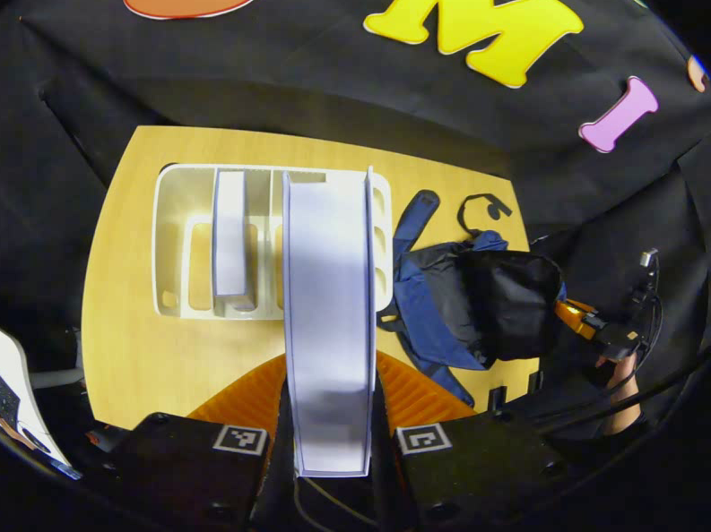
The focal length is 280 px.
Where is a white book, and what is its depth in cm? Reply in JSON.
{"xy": [330, 312], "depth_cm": 11.0}
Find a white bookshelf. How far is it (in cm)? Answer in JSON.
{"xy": [177, 268], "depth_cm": 42.2}
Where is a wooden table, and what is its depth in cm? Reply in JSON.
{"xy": [141, 356], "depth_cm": 35.4}
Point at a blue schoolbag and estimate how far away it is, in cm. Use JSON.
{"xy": [445, 304], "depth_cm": 52.5}
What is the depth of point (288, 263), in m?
0.110
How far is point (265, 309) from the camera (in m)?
0.463
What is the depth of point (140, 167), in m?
0.486
